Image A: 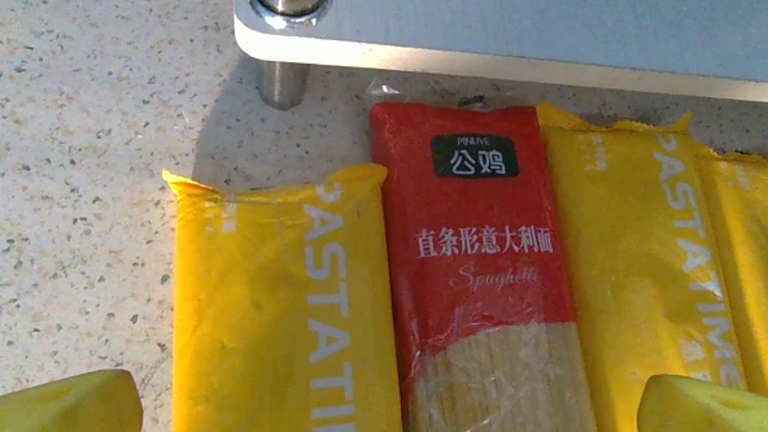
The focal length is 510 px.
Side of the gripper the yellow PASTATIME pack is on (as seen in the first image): right
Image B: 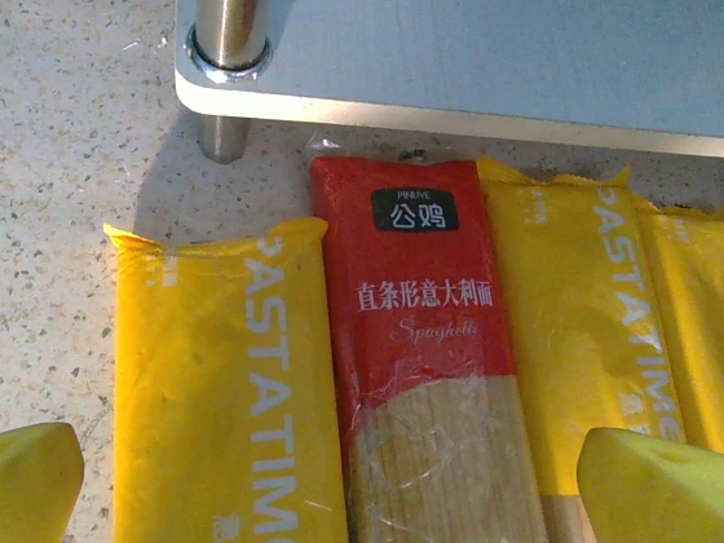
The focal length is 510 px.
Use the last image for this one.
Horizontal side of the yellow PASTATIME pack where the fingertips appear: left
